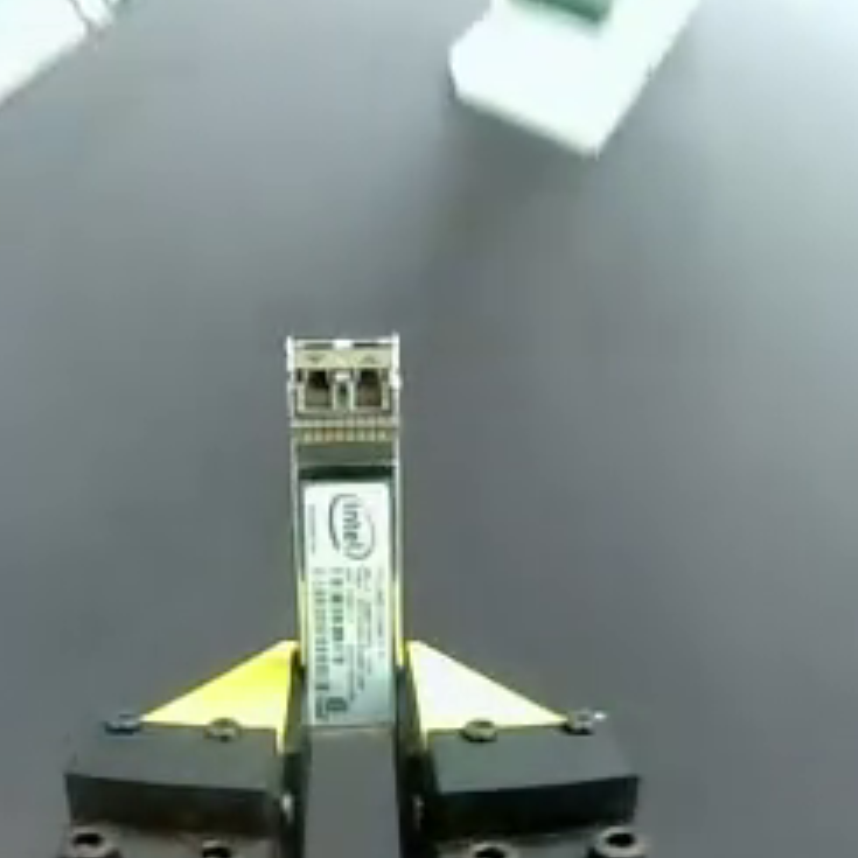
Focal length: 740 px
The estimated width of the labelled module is 1.5 cm.
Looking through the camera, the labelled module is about 10.9 cm away.
